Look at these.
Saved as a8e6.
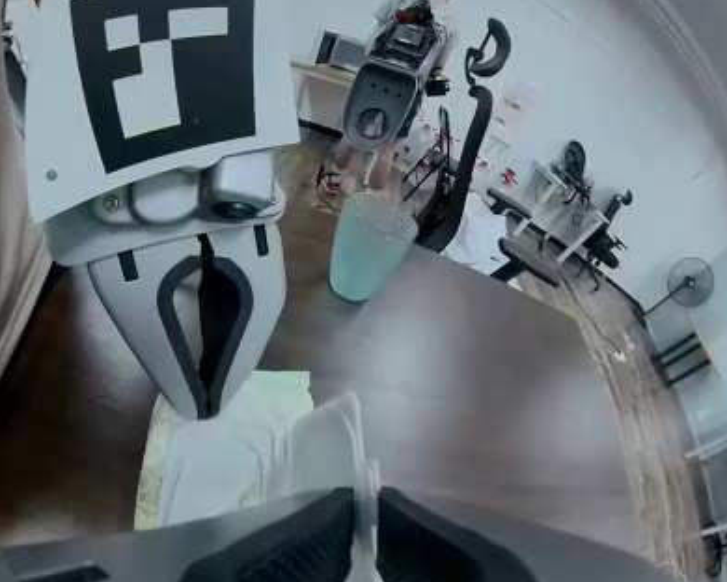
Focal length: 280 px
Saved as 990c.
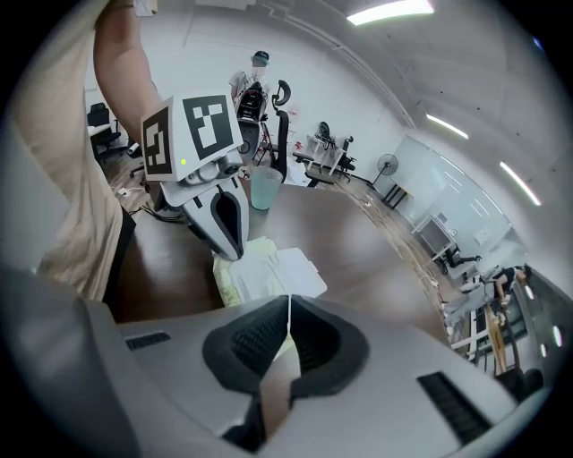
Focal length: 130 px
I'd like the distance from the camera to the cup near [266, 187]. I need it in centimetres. The cup near [266, 187] lies at roughly 32.2 cm from the camera.
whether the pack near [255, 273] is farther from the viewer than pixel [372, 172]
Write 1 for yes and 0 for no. 0
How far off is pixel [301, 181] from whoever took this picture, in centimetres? In camera coordinates, pixel [301, 181] has a depth of 124.9 cm.
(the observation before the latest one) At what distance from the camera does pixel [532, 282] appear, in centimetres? In camera coordinates, pixel [532, 282] has a depth of 242.6 cm.
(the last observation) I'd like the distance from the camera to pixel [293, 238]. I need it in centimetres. The depth of pixel [293, 238] is 33.6 cm.
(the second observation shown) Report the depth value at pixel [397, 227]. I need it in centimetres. From the lens, pixel [397, 227] is about 281.9 cm away.
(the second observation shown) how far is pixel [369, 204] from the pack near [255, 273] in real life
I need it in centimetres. In the real scene, the pack near [255, 273] and pixel [369, 204] are separated by 362.2 cm, point to point.
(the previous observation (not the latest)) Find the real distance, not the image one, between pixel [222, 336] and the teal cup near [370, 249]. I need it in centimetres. The teal cup near [370, 249] lies at a distance from pixel [222, 336] of about 16.7 cm.
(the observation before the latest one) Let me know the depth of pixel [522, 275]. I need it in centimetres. Along the camera's viewing axis, pixel [522, 275] is 245.3 cm out.
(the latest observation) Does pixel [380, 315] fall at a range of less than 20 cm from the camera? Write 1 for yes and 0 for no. 0
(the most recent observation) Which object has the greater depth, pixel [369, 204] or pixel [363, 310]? Comparing how far pixel [369, 204] and pixel [363, 310] are from the camera, the farther is pixel [369, 204].
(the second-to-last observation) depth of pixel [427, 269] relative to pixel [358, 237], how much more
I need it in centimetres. How much farther pixel [427, 269] is than pixel [358, 237] from the camera: 15.7 cm.
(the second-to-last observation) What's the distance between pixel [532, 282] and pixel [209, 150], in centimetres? The distance separating pixel [532, 282] and pixel [209, 150] is roughly 283.7 cm.
